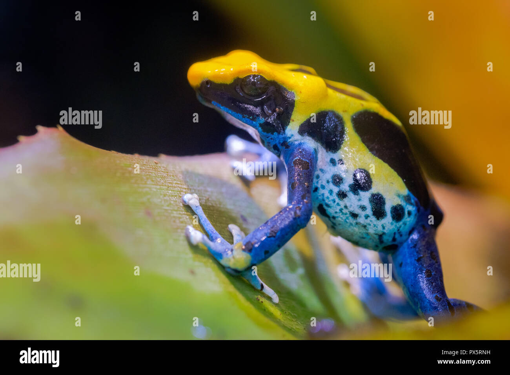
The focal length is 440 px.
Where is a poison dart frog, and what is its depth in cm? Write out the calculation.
Pixel: (327, 173)
Edges: (207, 60), (474, 310)
Span in pixels = sqrt((474 - 207)^2 + (310 - 60)^2) = 366 px
Physical span ≈ 4.0 cm
Distance from the camera = focal length * physical span / span in pixels = 440 * 4.0 / 366 = 4.8 cm
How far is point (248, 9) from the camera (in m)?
0.069
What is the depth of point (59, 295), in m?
0.033
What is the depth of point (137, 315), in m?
0.034
